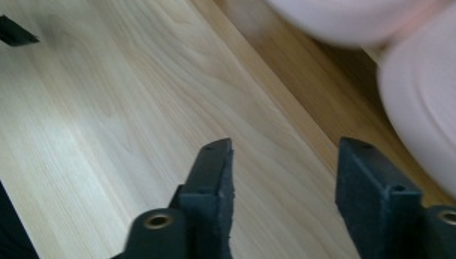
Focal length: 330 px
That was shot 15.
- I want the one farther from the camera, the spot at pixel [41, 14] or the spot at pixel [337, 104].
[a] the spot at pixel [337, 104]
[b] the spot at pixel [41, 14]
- b
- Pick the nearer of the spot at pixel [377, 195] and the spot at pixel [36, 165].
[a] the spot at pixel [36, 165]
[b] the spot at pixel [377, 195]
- b
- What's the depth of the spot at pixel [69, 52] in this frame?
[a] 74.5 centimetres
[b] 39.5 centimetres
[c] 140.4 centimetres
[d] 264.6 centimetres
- b
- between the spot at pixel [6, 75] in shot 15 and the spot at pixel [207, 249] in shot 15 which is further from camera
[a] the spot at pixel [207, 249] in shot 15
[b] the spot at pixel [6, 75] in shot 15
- b
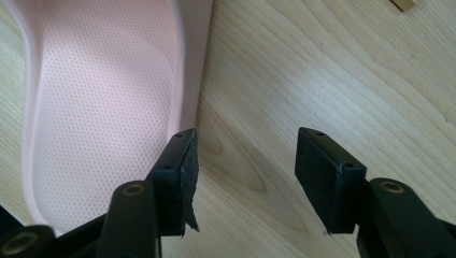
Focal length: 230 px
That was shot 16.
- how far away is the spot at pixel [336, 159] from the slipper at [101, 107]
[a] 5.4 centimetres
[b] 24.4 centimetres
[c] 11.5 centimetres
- c
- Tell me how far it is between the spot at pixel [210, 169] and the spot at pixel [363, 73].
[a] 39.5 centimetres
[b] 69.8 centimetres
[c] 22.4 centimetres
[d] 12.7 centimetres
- d
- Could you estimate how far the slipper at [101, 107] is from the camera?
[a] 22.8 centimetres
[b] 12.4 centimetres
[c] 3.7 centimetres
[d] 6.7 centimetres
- b
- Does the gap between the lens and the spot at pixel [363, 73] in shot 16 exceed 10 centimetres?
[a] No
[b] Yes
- b
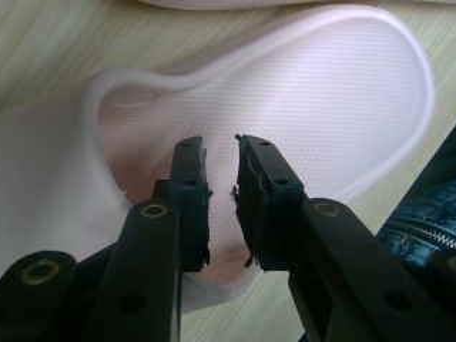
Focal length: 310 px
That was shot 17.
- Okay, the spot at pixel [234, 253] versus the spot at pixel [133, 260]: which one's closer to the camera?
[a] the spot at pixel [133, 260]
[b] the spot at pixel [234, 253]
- a
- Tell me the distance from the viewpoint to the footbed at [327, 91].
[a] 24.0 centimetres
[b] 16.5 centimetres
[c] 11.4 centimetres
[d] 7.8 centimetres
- b
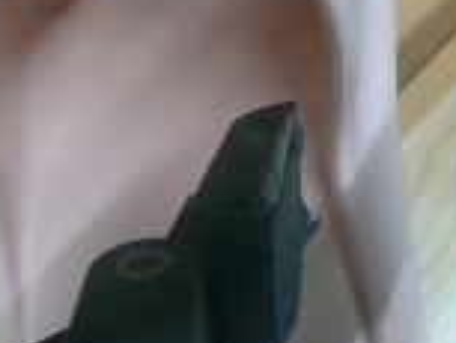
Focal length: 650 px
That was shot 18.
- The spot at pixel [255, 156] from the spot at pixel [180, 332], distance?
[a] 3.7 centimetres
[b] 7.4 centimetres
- a
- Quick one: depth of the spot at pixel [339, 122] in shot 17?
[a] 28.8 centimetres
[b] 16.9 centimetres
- b
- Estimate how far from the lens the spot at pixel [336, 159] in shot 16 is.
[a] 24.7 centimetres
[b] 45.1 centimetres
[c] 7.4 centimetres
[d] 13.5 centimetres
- c
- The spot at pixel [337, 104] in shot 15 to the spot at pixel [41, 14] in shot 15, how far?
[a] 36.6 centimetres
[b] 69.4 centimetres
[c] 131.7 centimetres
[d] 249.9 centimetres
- a
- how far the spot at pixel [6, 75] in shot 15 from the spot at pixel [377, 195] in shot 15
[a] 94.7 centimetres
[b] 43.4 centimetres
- b
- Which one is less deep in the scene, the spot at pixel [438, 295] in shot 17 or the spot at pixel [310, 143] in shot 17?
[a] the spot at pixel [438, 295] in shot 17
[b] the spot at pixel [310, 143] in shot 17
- a
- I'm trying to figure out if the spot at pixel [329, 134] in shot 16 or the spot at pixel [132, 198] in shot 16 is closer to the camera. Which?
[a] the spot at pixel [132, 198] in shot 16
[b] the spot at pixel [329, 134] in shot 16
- a
